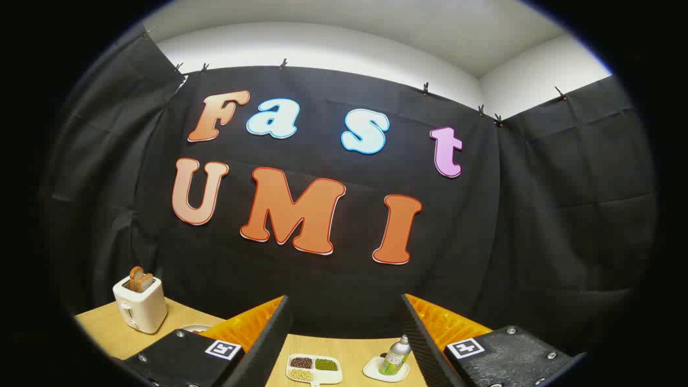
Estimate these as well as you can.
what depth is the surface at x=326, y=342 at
about 56.4 cm

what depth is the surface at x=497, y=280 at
about 71.4 cm

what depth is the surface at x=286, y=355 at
about 43.8 cm

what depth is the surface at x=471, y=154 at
about 83.4 cm

